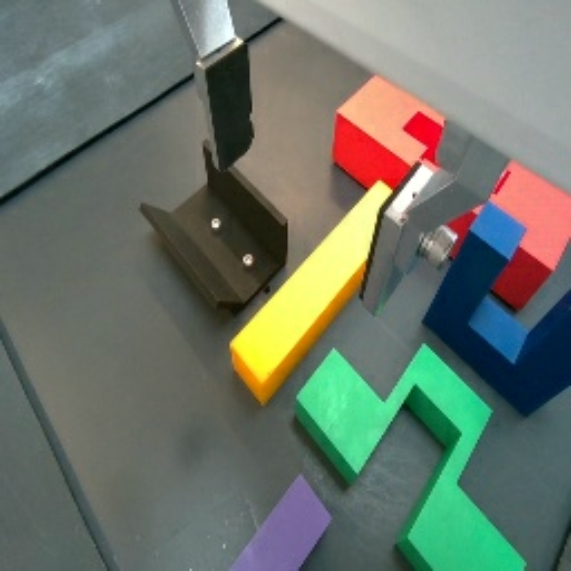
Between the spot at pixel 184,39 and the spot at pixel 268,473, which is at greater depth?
The spot at pixel 184,39.

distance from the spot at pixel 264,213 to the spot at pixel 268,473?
0.172m.

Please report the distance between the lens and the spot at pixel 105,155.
0.424m.

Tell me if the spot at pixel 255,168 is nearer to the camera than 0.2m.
No.

